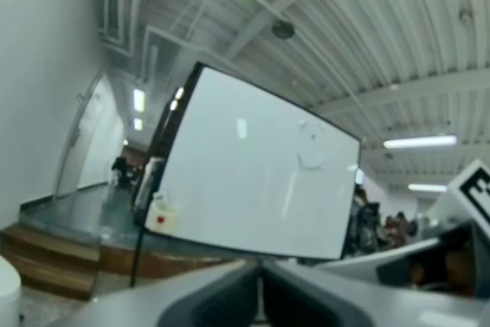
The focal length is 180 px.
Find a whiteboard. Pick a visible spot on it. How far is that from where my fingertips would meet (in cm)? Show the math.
Where the fingertips would meet: at (271, 256), depth ~ 11.0 cm
Whiteboard: at (246, 179), depth ~ 92.5 cm
Ahead = object depth - fingertip depth = 92.5 - 11.0 = 81.5 cm
Right of the fingertips ~ -7.2 cm
Down from the fingertips ~ -2.4 cm
Straight-line distance = sqrt(ahead**2 + right**2 + down**2) = sqrt(81.5**2 + (-7.2)**2 + (-2.4)**2) = 81.9 cm
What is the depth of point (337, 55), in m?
1.842
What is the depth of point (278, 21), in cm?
125.1
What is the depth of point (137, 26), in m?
1.578
